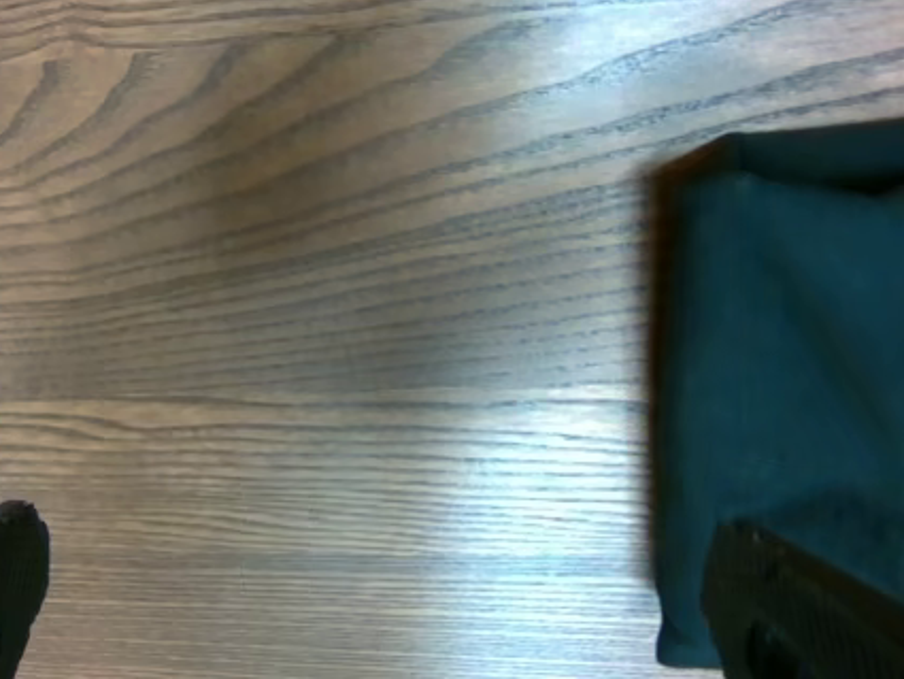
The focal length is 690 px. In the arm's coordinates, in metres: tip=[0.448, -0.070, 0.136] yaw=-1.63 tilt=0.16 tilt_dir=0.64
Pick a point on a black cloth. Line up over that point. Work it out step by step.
Black cloth: pixel (856, 411)
Going straight down, the gripper lands at: (421, 260)
Error right in the image ≈ 0.143 m
Error up in the image ≈ -0.044 m
Image right, in the arm's axes = (cos(yaw), sin(yaw)) = (cos(-1.63), sin(-1.63)) = (-0.059, -0.998)
Image up, in the arm's axes = (-sin(yaw), cos(yaw)) = (0.998, -0.059)
Move = error right × image right + error up × image up = 0.143 × (-0.059, -0.998) + (-0.044) × (0.998, -0.059) = (-0.052, -0.140) m
New position = tip + move = (0.448, -0.070) + (-0.052, -0.140) = (0.396, -0.210) m
Length of the move = √((-0.052)² + (-0.140)²) = 0.149 m
Lined up before moving (within 0.02 m)? 0.149 ≥ 0.02, so no
